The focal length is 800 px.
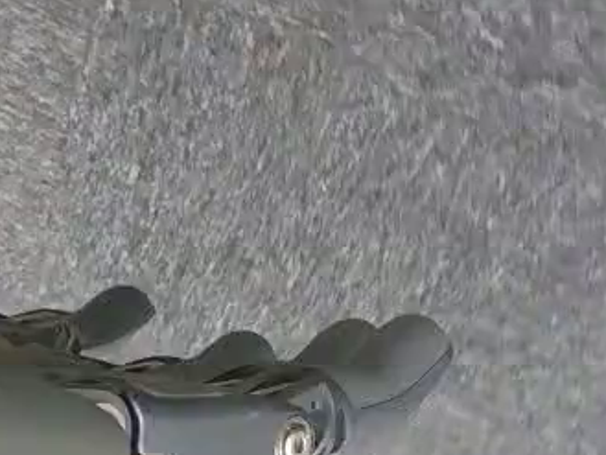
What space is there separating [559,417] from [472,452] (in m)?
0.116

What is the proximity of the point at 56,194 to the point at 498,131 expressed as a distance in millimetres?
490

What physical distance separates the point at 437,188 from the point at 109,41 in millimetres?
347

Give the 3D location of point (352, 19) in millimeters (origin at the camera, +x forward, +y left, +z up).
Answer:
(690, -42, 181)

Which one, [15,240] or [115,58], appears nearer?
[115,58]

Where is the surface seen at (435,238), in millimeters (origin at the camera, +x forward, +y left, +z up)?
(797, -127, -10)

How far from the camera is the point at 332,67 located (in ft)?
2.362

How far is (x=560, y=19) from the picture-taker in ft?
2.122

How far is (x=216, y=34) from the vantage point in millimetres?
729

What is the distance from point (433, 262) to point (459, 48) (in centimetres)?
22.7

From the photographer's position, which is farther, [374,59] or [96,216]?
[96,216]

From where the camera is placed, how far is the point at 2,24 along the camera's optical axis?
0.784 metres

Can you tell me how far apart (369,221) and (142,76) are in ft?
0.878

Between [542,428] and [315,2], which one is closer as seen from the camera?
[315,2]

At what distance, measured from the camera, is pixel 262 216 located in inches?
32.93

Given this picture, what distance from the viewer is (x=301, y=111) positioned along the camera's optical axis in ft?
2.469

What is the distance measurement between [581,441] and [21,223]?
0.678 metres

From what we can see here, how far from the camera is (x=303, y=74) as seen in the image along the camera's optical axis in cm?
73.1

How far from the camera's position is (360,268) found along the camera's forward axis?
33.04 inches

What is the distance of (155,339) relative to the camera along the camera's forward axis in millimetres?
987

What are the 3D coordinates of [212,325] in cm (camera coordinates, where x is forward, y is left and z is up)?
(94.4, 10.9, -11.5)
